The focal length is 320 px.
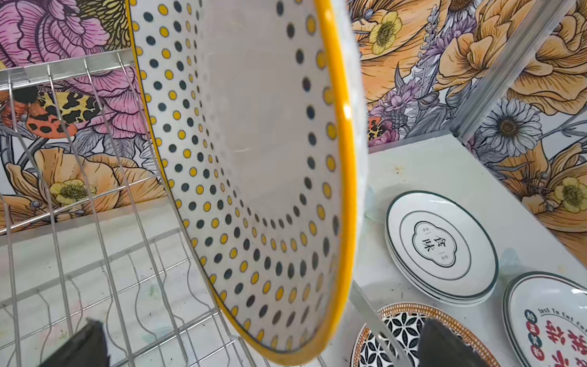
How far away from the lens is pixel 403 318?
1.525ft

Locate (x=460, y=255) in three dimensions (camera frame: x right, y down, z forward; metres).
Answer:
(0.270, 0.107, 0.558)

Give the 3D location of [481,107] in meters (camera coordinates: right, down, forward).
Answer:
(0.425, -0.165, 0.761)

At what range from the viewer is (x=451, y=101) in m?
0.75

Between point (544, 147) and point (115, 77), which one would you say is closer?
point (115, 77)

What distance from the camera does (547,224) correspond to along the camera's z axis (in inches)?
28.76

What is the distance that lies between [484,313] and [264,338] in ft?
1.69

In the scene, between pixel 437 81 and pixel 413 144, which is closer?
pixel 437 81

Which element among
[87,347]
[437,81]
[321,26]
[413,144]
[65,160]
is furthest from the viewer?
[413,144]

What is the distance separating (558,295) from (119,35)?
72.5 cm

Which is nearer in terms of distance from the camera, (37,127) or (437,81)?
(37,127)

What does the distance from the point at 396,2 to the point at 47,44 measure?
46.2 centimetres

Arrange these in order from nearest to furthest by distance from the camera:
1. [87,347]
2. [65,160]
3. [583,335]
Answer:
[87,347] → [65,160] → [583,335]

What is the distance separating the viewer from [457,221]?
59.3 cm

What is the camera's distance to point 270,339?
0.13m

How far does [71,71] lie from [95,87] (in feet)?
0.61

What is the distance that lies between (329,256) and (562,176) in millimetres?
792

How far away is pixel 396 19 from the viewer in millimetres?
497

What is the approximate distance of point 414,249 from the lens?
54.6 centimetres

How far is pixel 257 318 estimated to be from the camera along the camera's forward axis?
0.476ft

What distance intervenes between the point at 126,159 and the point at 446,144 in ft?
2.23

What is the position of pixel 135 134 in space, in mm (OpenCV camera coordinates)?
(-230, -67, 439)

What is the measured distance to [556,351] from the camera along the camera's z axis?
507mm
